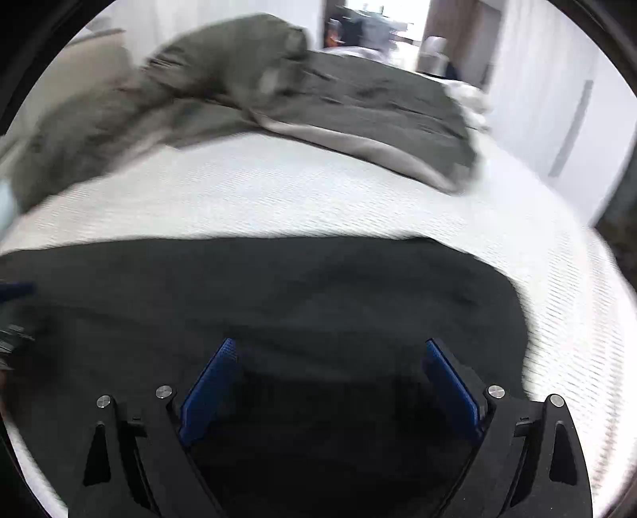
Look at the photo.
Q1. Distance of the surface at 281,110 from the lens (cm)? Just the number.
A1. 41.0

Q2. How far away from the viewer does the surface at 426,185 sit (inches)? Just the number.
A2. 13.2

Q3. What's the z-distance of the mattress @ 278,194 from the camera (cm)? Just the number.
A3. 28.7

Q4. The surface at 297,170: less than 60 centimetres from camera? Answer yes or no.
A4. Yes.

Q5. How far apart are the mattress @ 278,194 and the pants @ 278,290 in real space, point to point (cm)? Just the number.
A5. 17.1

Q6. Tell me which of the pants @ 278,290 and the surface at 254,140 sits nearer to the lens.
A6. pants @ 278,290

